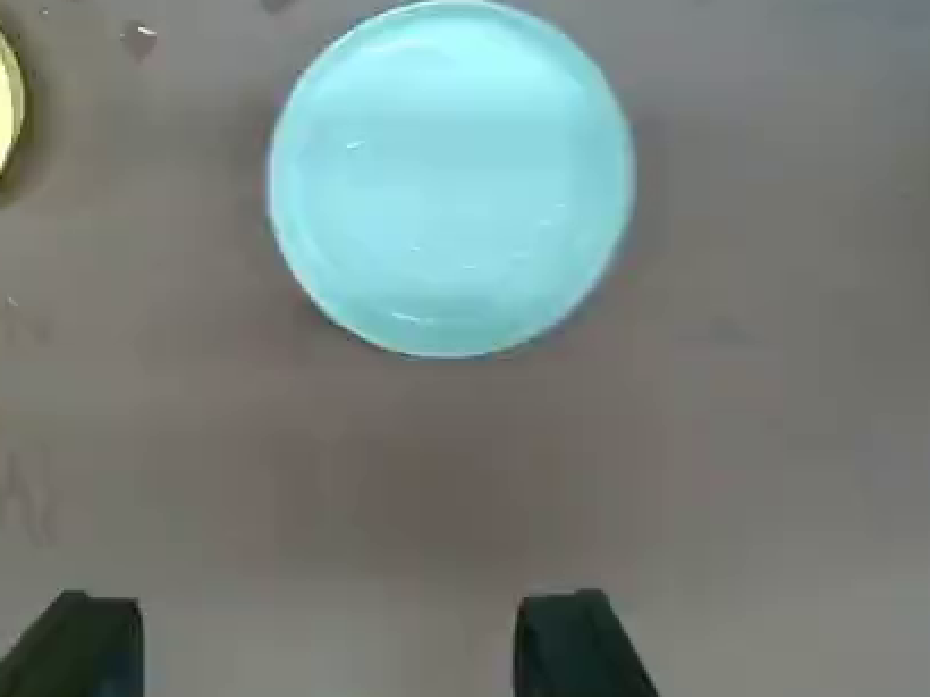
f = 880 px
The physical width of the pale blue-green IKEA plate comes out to 185 mm.
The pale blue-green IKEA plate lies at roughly 457 mm from the camera.
